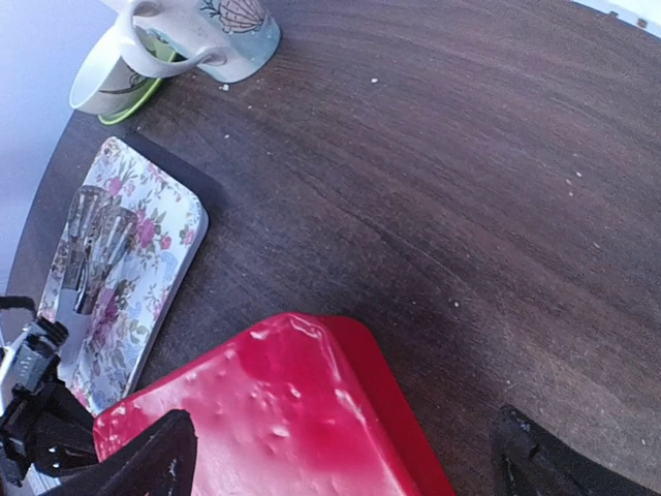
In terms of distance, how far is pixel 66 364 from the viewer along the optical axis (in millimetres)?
283

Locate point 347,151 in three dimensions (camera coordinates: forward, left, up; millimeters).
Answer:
(216, -8, 59)

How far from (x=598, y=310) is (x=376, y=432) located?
0.420ft

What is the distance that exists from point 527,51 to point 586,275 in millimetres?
147

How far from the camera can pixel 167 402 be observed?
0.148 m

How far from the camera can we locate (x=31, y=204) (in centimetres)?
44.0

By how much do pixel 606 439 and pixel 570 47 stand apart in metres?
0.238

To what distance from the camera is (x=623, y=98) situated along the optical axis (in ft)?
0.501

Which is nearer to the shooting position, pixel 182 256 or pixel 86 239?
pixel 182 256

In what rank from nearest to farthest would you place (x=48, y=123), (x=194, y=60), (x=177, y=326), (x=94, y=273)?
(x=194, y=60) < (x=177, y=326) < (x=94, y=273) < (x=48, y=123)

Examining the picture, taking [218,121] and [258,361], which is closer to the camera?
[258,361]

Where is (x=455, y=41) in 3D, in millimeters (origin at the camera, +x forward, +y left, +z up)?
(203, -83, 140)

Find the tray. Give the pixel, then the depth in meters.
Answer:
(154,222), 0.269 meters

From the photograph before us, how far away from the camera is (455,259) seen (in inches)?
7.01

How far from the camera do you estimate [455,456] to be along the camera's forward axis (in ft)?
0.508

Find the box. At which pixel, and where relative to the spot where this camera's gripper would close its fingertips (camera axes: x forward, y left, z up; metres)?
(280,413), offset (0.034, 0.023, -0.011)

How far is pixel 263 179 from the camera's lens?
0.237 metres

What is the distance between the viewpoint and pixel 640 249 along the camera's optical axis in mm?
138

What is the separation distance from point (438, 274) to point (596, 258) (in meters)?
0.088
